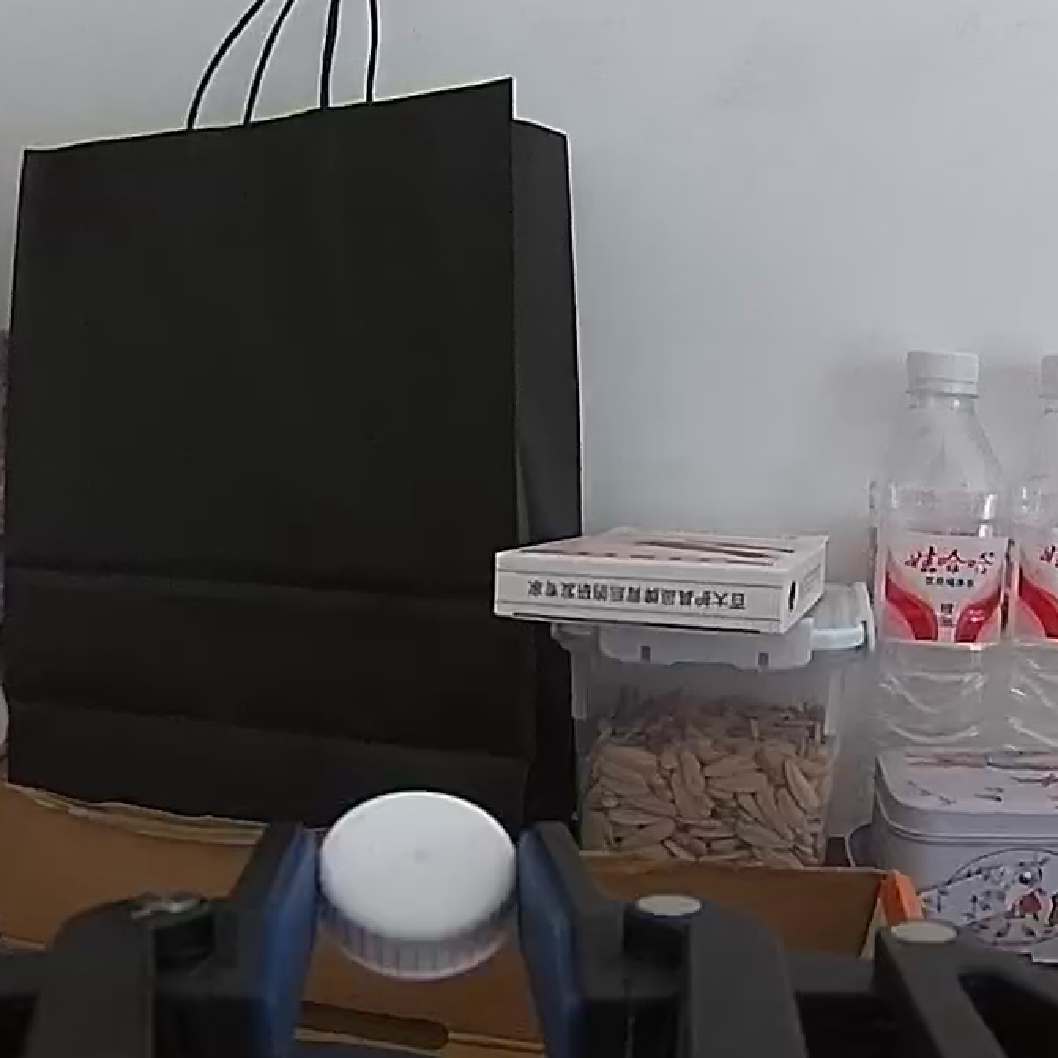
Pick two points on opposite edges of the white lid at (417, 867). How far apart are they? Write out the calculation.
Actual size: about 2.2 cm
Opposite edges: (417, 792), (417, 979)
Apparent size = 979 - 792 = 187 px
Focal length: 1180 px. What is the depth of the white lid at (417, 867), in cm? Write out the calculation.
Distance = focal length * actual size / apparent size = 1180 * 2.2 / 187 = 13.9 cm
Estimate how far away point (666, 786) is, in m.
0.436
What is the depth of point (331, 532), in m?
0.478
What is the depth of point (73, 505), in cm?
52.4
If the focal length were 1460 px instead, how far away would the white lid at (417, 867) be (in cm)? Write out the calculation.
Distance = focal length * actual size / apparent size = 1460 * 2.2 / 187 = 17.2 cm
